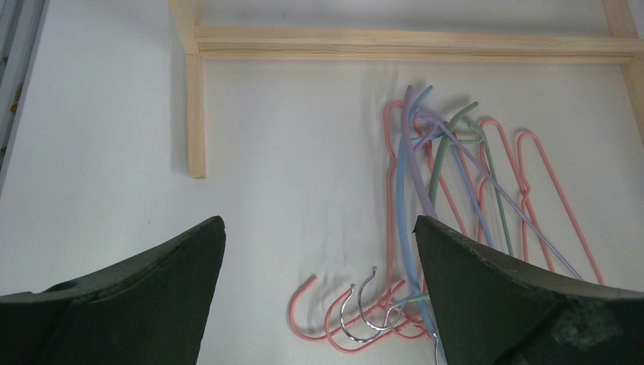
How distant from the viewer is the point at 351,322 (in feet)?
1.091

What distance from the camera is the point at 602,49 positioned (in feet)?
1.409

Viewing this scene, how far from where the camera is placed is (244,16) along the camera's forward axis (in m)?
0.375

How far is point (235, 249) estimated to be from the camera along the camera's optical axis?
1.069 ft

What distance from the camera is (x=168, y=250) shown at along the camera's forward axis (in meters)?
0.101

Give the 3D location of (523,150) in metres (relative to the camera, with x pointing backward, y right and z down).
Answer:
(-0.414, 0.255, -0.042)

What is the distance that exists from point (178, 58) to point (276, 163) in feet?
0.517

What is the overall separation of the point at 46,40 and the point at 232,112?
0.649ft

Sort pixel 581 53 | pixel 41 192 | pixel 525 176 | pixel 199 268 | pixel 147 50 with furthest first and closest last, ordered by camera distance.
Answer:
pixel 581 53, pixel 525 176, pixel 147 50, pixel 41 192, pixel 199 268

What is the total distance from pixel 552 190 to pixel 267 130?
362 millimetres

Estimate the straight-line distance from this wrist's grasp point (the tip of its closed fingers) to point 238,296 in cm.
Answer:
20.9

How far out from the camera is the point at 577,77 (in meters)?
0.454

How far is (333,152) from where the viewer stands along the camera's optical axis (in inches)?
14.36

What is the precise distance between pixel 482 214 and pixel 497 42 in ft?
0.684

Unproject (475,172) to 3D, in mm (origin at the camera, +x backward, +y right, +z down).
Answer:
(-394, 183, -13)

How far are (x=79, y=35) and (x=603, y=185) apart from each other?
0.651 m

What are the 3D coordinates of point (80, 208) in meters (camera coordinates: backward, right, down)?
(-0.307, -0.231, 0.024)

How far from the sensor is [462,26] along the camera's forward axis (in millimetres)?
433

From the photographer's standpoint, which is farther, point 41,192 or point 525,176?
point 525,176

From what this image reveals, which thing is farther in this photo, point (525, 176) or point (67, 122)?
point (525, 176)

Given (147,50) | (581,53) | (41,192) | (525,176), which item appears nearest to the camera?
(41,192)

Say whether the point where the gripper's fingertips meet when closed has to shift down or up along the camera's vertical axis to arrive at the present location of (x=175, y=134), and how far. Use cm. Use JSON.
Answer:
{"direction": "up", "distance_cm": 6.8}

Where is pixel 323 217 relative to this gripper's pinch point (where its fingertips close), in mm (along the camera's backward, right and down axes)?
(-199, 1, 18)

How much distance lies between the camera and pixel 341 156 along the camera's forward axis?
1.200 ft

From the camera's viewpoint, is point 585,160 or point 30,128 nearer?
point 30,128

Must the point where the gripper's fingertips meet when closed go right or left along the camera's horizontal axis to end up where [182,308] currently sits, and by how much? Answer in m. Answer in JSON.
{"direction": "left", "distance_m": 0.044}

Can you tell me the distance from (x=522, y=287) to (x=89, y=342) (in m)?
0.090
